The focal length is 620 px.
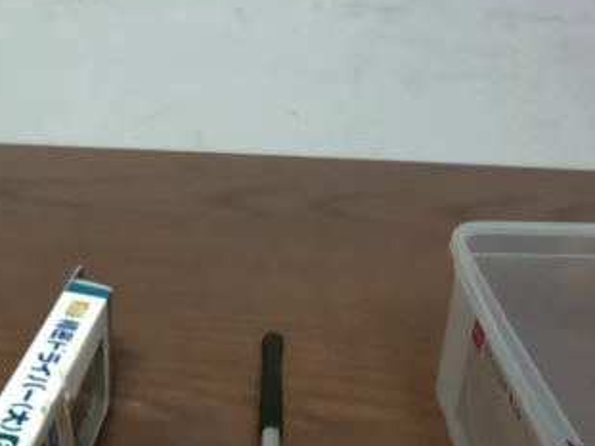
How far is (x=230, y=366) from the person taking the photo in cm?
35.3

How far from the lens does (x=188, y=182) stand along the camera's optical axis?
55.8 centimetres

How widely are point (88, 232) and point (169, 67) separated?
0.181 meters

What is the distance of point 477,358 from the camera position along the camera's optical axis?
263 mm

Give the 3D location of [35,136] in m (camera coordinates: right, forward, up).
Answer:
(-0.260, 0.598, 0.085)

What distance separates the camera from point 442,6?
54.5 cm

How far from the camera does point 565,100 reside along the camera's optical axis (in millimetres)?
591

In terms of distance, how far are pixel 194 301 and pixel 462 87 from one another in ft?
1.071

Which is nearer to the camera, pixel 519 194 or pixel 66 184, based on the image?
pixel 66 184

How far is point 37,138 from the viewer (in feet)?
1.966

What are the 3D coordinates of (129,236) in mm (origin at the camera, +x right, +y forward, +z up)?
(-131, 471, -10)

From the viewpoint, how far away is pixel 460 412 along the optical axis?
0.301m

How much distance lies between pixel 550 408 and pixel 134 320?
10.08 inches

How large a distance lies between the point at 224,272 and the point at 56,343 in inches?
7.84

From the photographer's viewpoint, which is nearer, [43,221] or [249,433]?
[249,433]

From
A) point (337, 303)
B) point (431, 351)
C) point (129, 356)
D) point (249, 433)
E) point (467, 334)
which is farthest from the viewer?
point (337, 303)

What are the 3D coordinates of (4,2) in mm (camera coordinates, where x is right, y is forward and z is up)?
(-257, 532, 193)

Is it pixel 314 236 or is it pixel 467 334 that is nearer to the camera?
pixel 467 334

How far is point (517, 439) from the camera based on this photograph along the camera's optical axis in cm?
22.6

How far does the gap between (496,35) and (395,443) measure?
383 millimetres

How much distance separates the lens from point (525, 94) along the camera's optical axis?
1.927 ft

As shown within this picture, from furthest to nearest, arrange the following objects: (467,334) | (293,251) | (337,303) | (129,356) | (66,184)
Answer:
(66,184), (293,251), (337,303), (129,356), (467,334)
